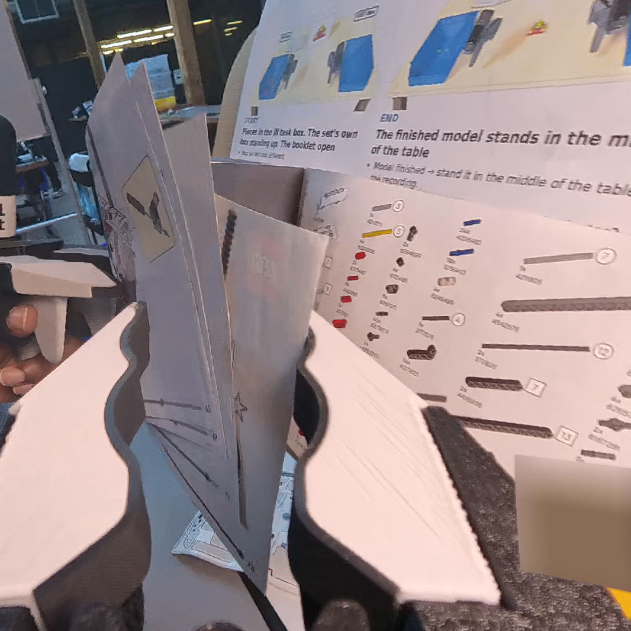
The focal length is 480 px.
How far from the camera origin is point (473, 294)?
0.19 m

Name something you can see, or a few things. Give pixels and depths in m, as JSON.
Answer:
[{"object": "large instruction poster", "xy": [547, 64], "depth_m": 0.186}]

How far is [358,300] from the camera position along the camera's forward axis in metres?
0.23

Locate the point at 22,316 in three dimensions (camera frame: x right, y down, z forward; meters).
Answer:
(-0.164, 0.002, 0.239)

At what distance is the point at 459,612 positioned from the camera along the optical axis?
6.2 cm

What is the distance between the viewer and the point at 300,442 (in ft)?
0.71

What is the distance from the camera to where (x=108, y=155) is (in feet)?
0.57

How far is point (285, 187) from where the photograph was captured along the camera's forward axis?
0.27 m

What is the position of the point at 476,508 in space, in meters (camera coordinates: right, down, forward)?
(0.024, 0.031, 0.078)

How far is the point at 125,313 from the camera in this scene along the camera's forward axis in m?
0.12

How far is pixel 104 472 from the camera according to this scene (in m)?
0.07
